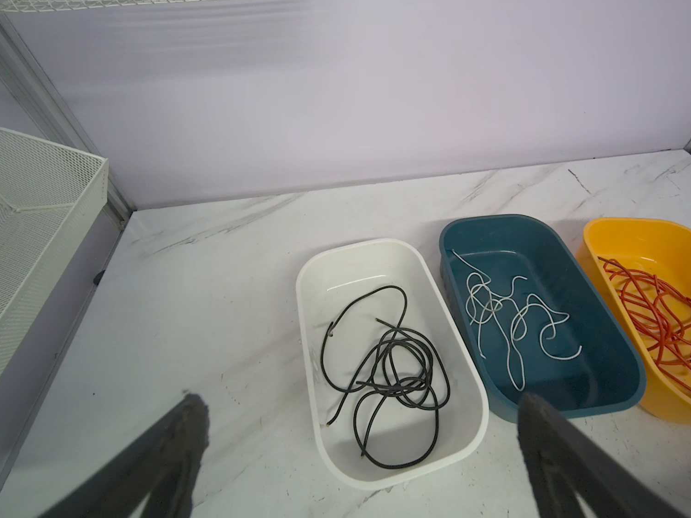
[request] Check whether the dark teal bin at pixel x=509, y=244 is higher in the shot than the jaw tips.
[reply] Yes.
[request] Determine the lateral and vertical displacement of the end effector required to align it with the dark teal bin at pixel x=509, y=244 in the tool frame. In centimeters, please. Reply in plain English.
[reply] Aligning the claw with the dark teal bin at pixel x=509, y=244 in the end effector's frame takes 22 centimeters to the right and 13 centimeters down.
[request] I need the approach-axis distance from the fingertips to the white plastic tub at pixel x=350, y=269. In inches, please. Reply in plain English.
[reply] Only counting the approach direction, the white plastic tub at pixel x=350, y=269 is forward of the fingertip plane by 12 inches.
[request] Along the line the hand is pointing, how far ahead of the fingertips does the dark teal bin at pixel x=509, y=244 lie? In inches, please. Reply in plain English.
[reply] Measured along the approach axis, the fingertips are short of the dark teal bin at pixel x=509, y=244 by 14 inches.
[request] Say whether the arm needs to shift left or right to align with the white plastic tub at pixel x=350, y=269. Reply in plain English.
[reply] Measured against the claw, the white plastic tub at pixel x=350, y=269 lies left.
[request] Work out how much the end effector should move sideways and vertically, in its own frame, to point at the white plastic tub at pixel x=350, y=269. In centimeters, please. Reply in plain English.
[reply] To line the gripper up with the white plastic tub at pixel x=350, y=269 in its own frame, it should move 2 centimeters to the left and 14 centimeters down.
